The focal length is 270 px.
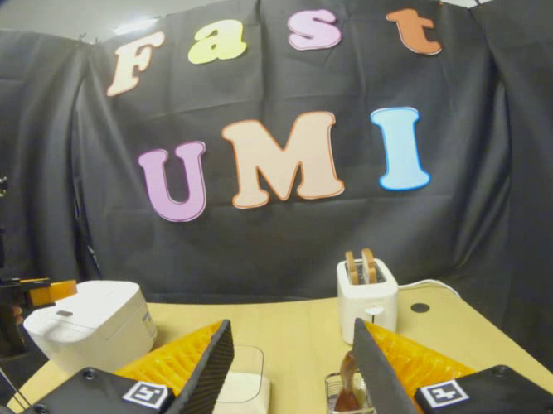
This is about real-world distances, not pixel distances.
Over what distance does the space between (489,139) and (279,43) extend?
87.4cm

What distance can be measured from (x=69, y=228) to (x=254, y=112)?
0.84 m

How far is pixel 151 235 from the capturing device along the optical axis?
0.91 meters

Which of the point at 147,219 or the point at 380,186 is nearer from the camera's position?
the point at 380,186

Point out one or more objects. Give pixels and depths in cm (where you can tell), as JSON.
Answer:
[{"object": "flat white container", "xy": [243, 393], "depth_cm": 38.5}, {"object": "cooker", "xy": [95, 323], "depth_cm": 37.0}, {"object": "clear chopstick holder", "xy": [348, 406]}, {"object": "white toaster", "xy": [366, 298], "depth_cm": 48.3}]

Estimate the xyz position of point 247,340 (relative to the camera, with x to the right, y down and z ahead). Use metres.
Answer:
(-0.081, 0.385, 0.597)

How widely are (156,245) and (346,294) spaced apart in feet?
2.37

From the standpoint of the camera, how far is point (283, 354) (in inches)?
20.63

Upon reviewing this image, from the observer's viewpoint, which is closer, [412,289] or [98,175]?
[412,289]

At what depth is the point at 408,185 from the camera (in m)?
0.79

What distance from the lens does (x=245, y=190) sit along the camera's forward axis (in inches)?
34.01

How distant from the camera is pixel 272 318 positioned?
0.70 m

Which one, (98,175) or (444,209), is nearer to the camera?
(444,209)

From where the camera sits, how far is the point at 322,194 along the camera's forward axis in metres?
0.84

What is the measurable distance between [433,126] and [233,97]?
0.69 metres

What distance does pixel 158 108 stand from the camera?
85.9cm

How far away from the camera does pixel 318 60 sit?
2.651 feet

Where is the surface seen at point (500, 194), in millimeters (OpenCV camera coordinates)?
(809, -66, 713)
